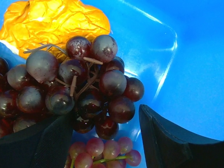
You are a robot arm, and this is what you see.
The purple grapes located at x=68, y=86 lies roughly 5.1 cm from the fingertips.
